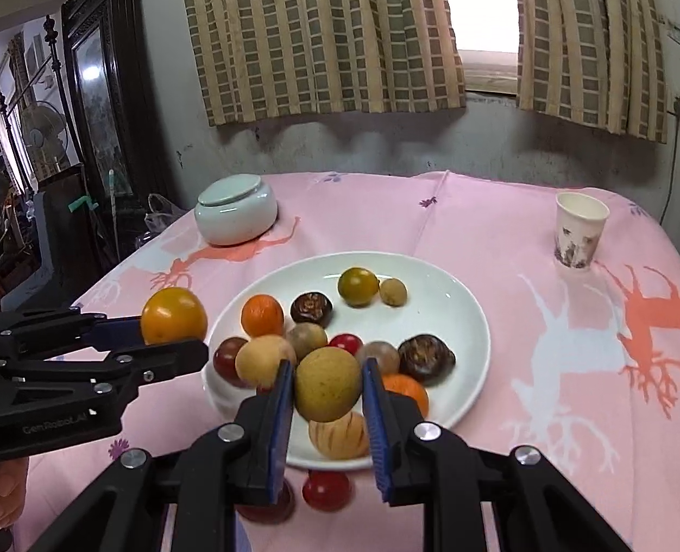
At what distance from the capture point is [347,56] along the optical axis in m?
0.82

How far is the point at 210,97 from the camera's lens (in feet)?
3.48

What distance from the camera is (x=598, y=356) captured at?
0.781 ft

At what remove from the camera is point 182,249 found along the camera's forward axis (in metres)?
0.52

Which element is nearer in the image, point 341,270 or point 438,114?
point 341,270

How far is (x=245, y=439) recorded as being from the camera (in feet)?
0.24

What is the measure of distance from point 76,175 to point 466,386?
201.3 centimetres

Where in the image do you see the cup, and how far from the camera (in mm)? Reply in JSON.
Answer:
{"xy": [580, 238], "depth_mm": 307}

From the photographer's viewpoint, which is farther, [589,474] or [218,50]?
[218,50]

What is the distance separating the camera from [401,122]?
96.1 cm

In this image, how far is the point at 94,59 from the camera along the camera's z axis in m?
0.96

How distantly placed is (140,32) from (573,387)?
1770 mm

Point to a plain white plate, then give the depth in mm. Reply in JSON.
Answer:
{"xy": [465, 311], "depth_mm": 296}

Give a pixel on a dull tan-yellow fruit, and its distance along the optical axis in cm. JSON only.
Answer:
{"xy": [328, 384], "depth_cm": 10.7}

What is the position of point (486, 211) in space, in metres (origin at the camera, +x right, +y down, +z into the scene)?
(0.221, -0.097, 0.464)

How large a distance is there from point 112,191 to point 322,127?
109.6 cm

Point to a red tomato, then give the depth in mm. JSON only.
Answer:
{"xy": [327, 490], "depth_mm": 184}

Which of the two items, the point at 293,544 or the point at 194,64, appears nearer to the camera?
the point at 293,544

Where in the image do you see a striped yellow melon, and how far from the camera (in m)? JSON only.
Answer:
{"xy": [339, 436], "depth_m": 0.188}

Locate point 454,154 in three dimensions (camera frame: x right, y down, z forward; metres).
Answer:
(0.359, -0.379, 0.953)

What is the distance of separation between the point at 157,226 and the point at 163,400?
1015 millimetres

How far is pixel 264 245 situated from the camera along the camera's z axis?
48.7 centimetres

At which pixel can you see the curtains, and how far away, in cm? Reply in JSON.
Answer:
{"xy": [324, 23], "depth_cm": 74.7}
